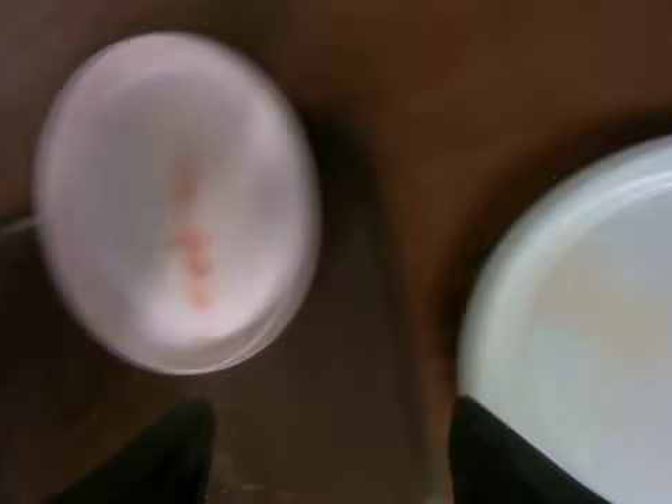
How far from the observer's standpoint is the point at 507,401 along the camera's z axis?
20.9 centimetres

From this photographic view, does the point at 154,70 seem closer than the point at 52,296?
Yes

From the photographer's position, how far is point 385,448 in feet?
0.764

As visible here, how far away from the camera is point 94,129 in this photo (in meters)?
0.299

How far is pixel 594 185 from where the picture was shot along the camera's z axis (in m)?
0.191

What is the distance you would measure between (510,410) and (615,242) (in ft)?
0.286

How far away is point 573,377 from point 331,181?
149mm

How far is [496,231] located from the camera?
0.215m

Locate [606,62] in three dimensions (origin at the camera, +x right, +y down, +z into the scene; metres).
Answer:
(0.119, -0.084, 0.200)

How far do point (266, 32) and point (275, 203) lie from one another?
103 millimetres

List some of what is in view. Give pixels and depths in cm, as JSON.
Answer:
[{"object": "dirty plate", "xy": [179, 203], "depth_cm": 27.9}]

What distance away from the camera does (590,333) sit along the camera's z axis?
0.198 meters

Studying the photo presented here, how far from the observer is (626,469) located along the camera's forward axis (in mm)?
192

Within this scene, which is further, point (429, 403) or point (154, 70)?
point (154, 70)

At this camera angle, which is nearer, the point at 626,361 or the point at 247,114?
the point at 626,361

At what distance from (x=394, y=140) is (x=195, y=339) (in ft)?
0.537

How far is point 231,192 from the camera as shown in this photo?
0.861ft

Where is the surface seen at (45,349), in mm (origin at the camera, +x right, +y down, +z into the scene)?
(-217, 73, 333)
